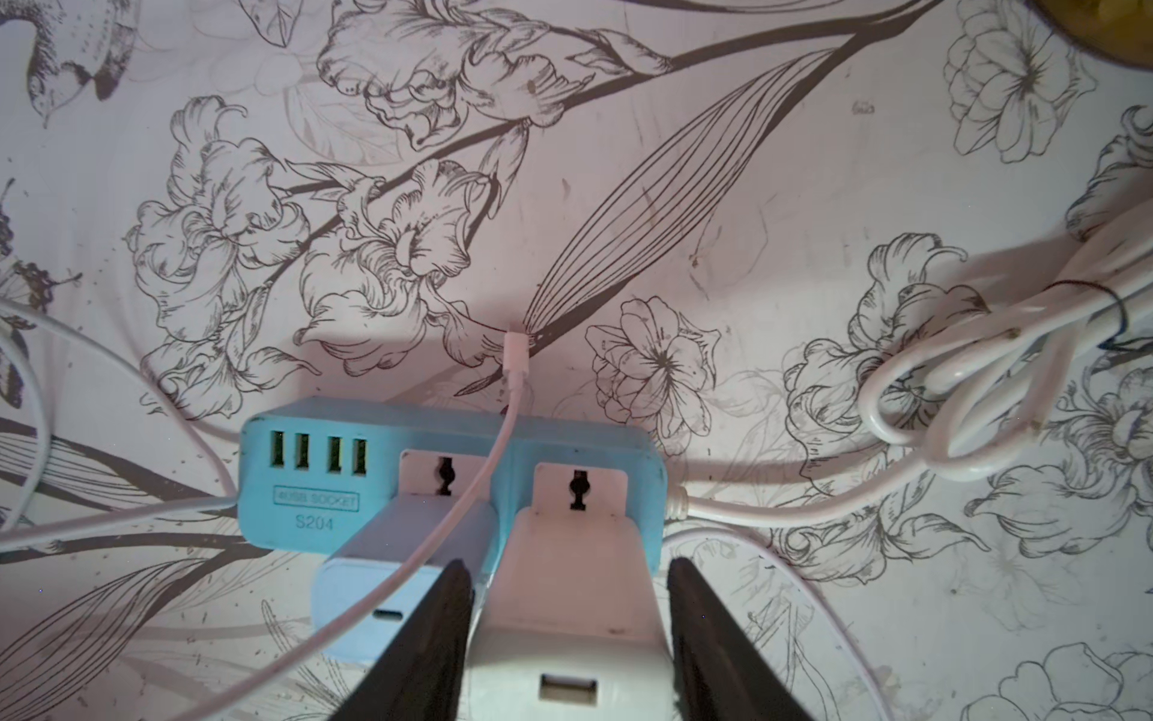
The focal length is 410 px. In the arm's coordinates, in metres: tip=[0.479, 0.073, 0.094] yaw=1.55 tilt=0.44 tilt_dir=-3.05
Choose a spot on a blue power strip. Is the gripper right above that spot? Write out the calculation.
Blue power strip: at (302, 509)
Going straight down, the gripper lands at: (575, 512)
Gap right in the image ≈ -0.102 m
Gap up in the image ≈ -0.005 m
Image right, in the arm's axes = (cos(yaw), sin(yaw)) = (cos(1.55), sin(1.55)) = (0.021, 1.000)
Image up, in the arm's axes = (-sin(yaw), cos(yaw)) = (-1.000, 0.021)
Move = gap right × image right + gap up × image up = -0.102 × (0.021, 1.000) + (-0.005) × (-1.000, 0.021) = (0.003, -0.102) m
Target = tip + move = (0.479, 0.073) + (0.003, -0.102) = (0.482, -0.029) m
Length of the move = √(0.003² + (-0.102)²) = 0.102 m
Lined up (within 0.02 m)? 0.102 ≥ 0.02, so no
